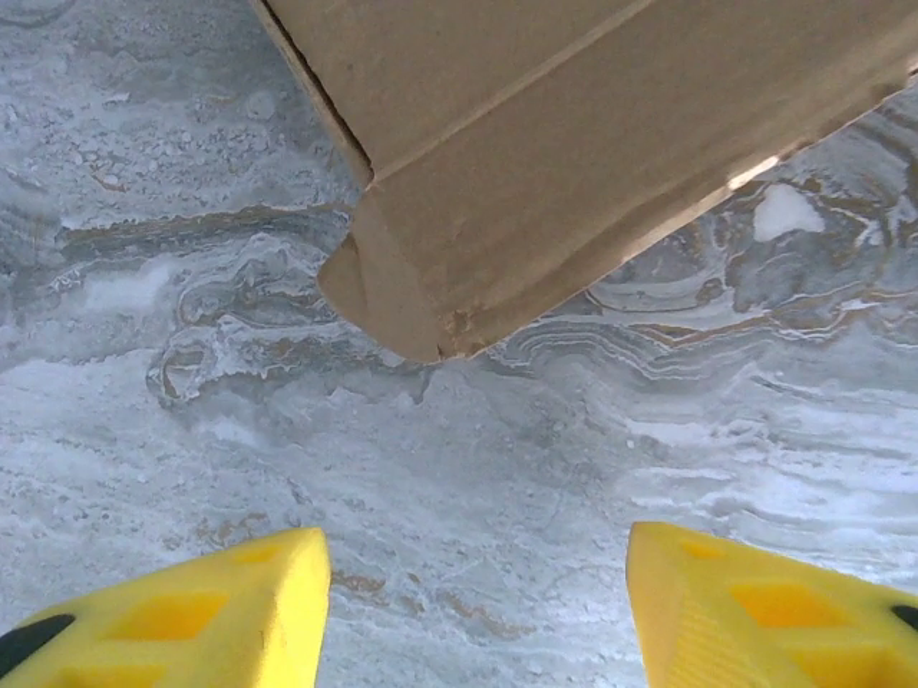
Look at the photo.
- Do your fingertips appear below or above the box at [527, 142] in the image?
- below
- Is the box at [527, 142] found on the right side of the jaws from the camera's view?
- yes
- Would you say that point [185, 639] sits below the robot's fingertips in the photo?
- yes
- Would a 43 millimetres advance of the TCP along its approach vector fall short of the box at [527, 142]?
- yes
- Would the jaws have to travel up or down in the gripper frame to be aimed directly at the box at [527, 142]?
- up
